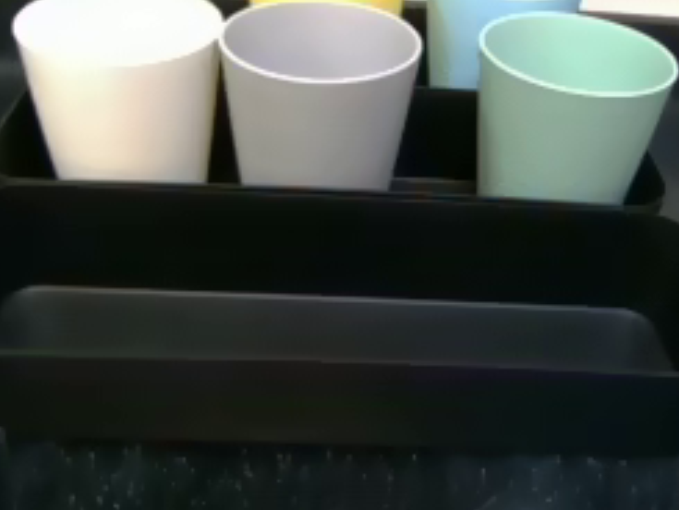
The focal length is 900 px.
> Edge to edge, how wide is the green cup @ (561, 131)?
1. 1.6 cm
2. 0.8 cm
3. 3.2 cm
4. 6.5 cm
4. 6.5 cm
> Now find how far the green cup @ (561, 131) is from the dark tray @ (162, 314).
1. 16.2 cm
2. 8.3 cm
1. 16.2 cm
